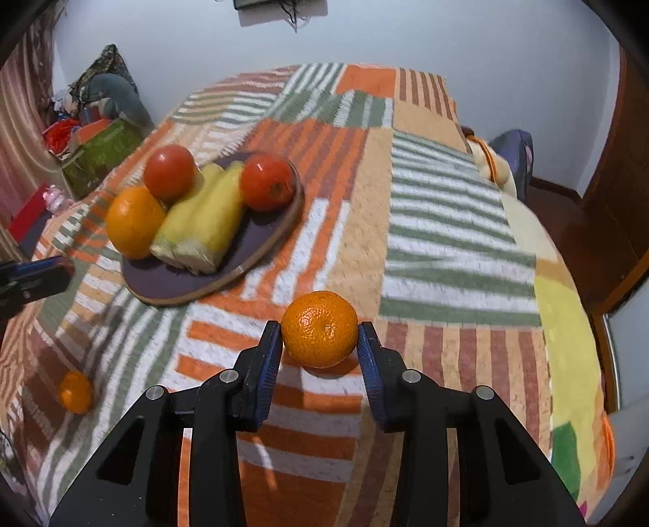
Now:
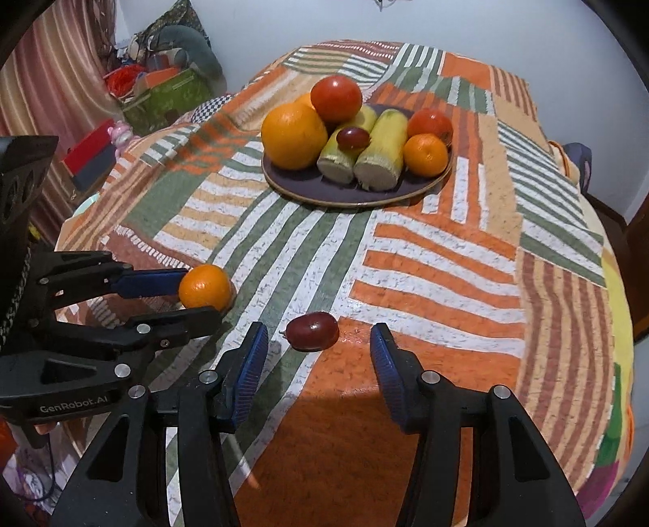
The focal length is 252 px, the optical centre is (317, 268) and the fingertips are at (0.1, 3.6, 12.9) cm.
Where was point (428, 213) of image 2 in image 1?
[246, 298]
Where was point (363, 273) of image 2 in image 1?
[174, 379]
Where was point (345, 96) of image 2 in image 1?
[169, 170]
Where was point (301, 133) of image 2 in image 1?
[130, 226]
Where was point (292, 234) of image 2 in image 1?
[128, 338]
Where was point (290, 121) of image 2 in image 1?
[123, 212]
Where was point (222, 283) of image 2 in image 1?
[84, 388]
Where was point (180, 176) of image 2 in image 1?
[75, 266]
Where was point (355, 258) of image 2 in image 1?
[169, 364]
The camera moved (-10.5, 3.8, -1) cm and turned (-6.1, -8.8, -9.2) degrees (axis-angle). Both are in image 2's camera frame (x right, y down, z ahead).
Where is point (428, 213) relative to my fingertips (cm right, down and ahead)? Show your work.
Match in image 1: (246, 298)
Lens distortion: too large to triangulate
Depth by eye: about 17.2 cm
Right of the camera: about 8.4 cm
Down from the camera: about -4.2 cm
Offset = (right, down, depth) - fingertips = (8.4, -4.2, 17.2) - (0.1, 3.6, 12.9) = (8.3, -7.8, 4.3) cm
Between the fingers? no
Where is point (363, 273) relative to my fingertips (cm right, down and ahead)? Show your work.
Match in image 1: (174, 379)
Lens distortion: too large to triangulate
Depth by eye: about 15.4 cm
Right of the camera = (x - centre x) * depth / focal length = (363 - 317) * 15.4 / 252 = 2.8 cm
Down from the camera = (y - centre y) * depth / focal length = (273 - 268) * 15.4 / 252 = 0.3 cm
Offset = (right, down, depth) - fingertips = (2.8, 0.3, 15.4) - (0.1, 3.6, 12.9) = (2.7, -3.3, 2.5) cm
Between the fingers? no
